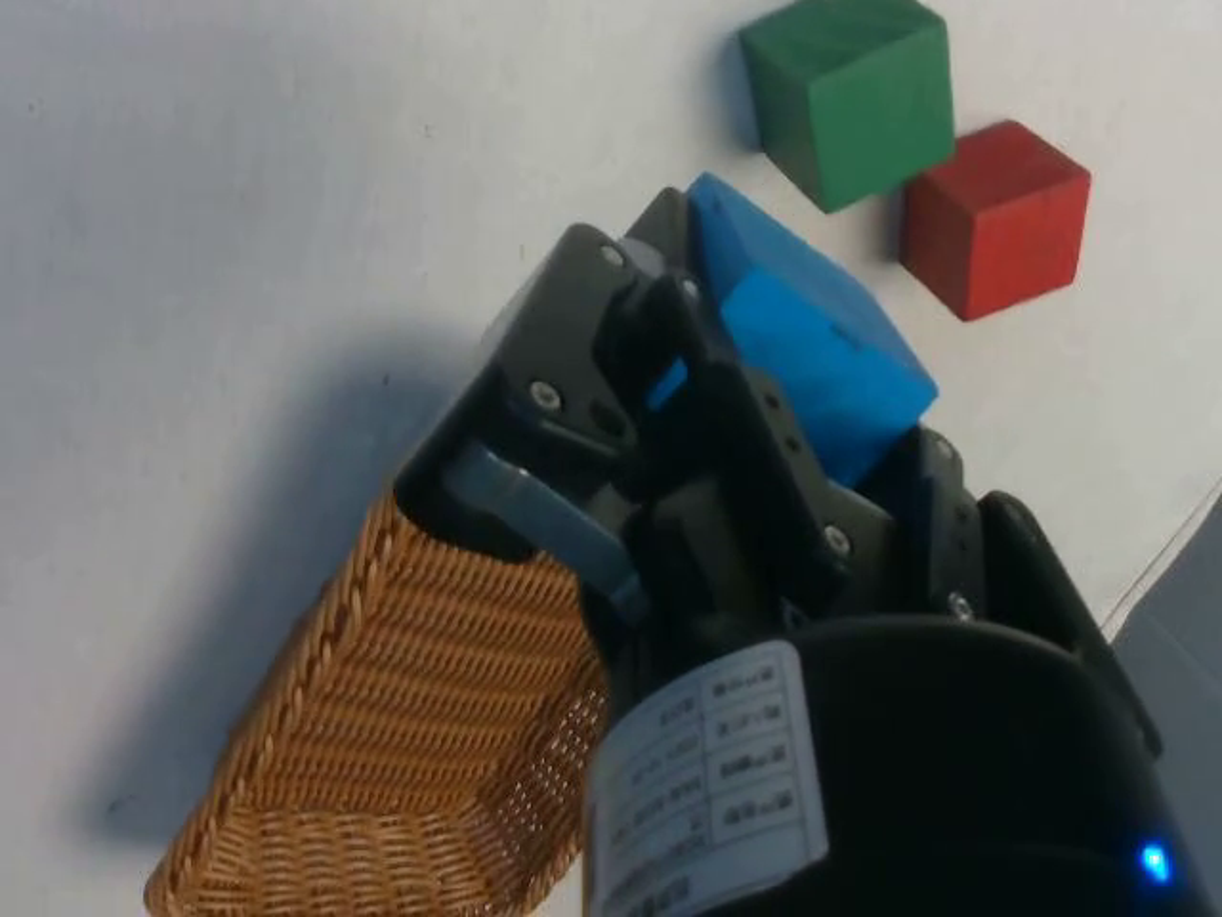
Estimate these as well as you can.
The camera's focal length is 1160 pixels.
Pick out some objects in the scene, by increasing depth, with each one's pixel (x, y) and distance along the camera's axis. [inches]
green cube: [854, 98], 14.3 in
red cube: [991, 228], 16.6 in
brown wicker basket: [422, 742], 21.6 in

